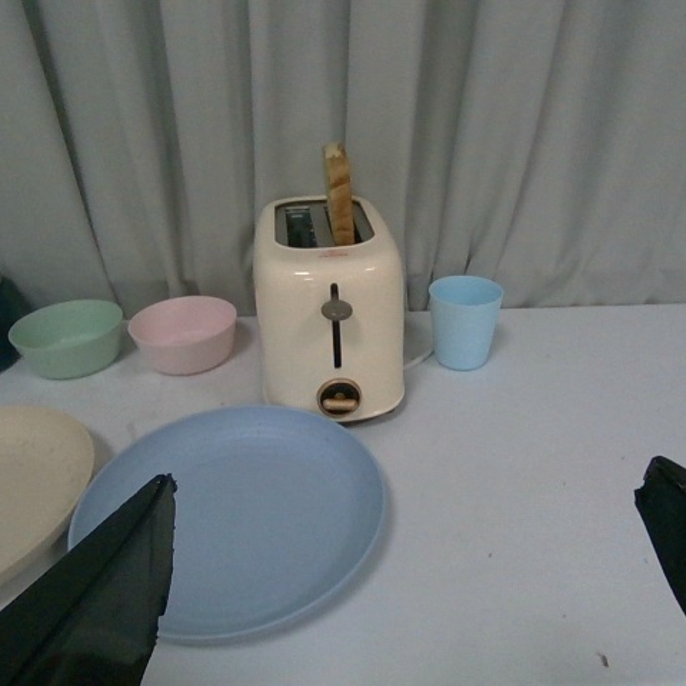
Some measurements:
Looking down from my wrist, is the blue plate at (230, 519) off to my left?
Yes.
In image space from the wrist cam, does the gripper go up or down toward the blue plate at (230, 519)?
Down.
